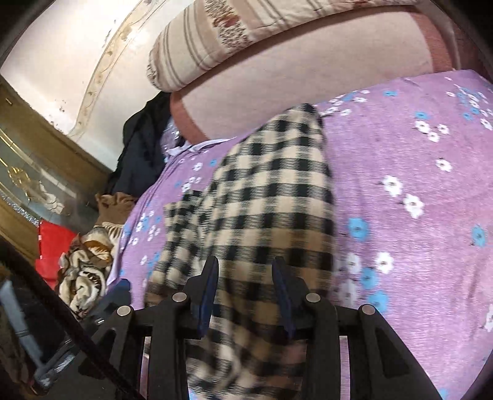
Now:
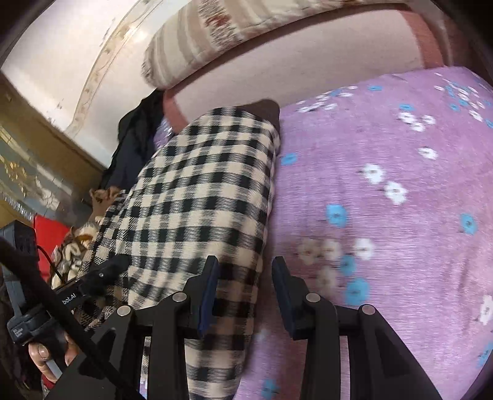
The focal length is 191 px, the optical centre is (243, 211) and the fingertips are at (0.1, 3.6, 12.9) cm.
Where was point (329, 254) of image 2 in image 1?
[351, 268]
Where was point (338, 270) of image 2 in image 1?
[359, 283]
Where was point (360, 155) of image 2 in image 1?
[380, 166]
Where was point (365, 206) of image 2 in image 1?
[385, 220]
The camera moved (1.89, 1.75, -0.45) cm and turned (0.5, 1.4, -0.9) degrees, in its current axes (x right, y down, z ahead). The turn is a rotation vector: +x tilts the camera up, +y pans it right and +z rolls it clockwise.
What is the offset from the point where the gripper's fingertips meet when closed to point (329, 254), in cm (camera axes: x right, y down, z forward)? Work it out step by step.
Same point in image 1: (351, 268)
Lens distortion: too large to triangulate
Depth ~ 16.5 cm
Right of the camera ~ 8.1 cm
Down from the camera ~ 4.1 cm
From the fingertips = (right, down, depth) - fingertips = (8.1, 4.1, 16.5) - (0.1, 3.6, 12.9) = (8.0, 0.5, 3.6) cm
Between the fingers? no
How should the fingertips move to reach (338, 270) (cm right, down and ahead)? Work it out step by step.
Same point in image 1: (359, 283)
Lens distortion: too large to triangulate
Depth ~ 15.3 cm
Right of the camera ~ 8.7 cm
Down from the camera ~ 5.4 cm
From the fingertips = (right, down, depth) - fingertips = (8.7, 5.4, 15.3) - (0.1, 3.6, 12.9) = (8.6, 1.8, 2.4) cm
Between the fingers? no
